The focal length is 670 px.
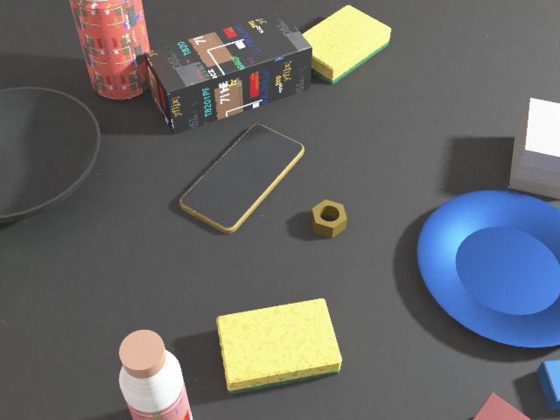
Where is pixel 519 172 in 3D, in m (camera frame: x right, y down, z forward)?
(0.249, -0.039, 0.703)

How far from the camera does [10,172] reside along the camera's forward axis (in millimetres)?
723

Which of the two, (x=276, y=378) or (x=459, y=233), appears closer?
(x=276, y=378)

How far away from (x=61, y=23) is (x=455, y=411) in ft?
2.25

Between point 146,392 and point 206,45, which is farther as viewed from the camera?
point 206,45

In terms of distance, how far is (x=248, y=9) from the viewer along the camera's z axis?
36.15 inches

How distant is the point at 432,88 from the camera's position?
0.82 metres

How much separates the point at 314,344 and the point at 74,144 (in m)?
0.35

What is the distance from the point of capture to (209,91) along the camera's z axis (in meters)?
0.74

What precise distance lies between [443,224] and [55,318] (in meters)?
0.38

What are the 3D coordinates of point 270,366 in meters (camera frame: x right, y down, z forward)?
(-0.008, 0.131, 0.565)

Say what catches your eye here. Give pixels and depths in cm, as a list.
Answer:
- plate [496, 265]: 65.6 cm
- nut [328, 211]: 69.1 cm

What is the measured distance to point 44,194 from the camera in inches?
27.73

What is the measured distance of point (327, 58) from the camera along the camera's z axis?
0.81m

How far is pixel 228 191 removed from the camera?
2.314 feet

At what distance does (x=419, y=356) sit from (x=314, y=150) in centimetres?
26.4

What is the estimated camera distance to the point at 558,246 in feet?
2.19

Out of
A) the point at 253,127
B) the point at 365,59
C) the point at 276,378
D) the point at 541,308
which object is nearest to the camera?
the point at 276,378
